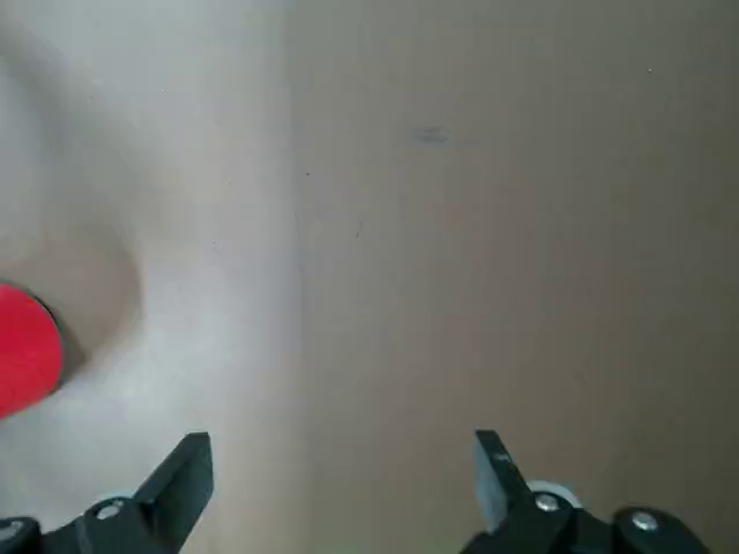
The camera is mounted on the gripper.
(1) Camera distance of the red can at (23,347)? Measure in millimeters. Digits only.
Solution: 543
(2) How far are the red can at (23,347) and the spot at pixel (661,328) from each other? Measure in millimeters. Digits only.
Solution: 810
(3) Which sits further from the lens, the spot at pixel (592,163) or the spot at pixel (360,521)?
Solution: spot at pixel (360,521)
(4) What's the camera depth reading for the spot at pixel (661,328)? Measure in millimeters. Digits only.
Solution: 587
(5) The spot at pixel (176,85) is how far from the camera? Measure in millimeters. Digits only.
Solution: 565
